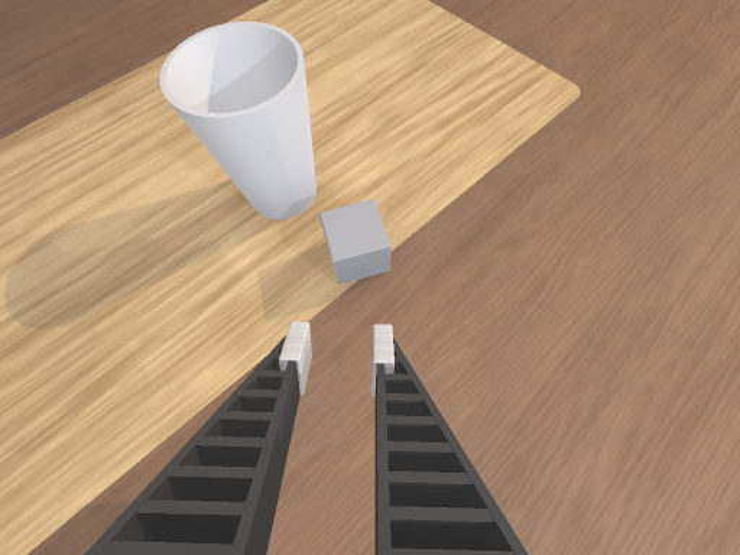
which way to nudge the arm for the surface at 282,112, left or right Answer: Left
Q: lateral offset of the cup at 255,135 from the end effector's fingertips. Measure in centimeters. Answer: Left 5.0 cm
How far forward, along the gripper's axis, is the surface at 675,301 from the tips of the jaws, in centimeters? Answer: 8.5 cm
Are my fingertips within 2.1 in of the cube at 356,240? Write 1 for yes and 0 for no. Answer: 0
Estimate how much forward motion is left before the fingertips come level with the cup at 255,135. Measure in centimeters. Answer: 8.8 cm
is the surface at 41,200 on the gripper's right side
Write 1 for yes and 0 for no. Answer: 0
